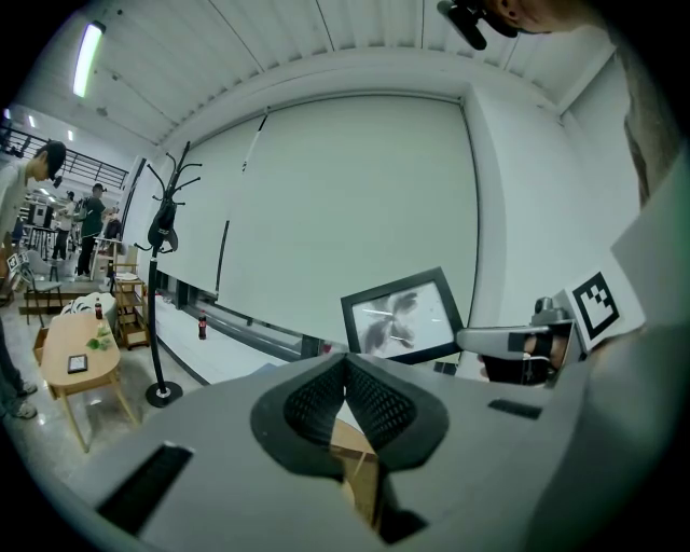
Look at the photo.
(1) Of point (291, 177) and point (475, 182), which is a longer way from the camera?
Solution: point (291, 177)
(2) Is the dark bottle near (202, 325) less than 530 millimetres from the camera?
Solution: no
(3) Judging from the image, how far is point (291, 177) from the dark bottle near (202, 325) (millimeters)? Number only.
Solution: 1302
(4) Which one is more distant from the lens: point (329, 233) or point (445, 381)?
Solution: point (329, 233)
(5) Find the distance between point (337, 215) and the camera. Report lengths in millimeters. Number only.
Solution: 920
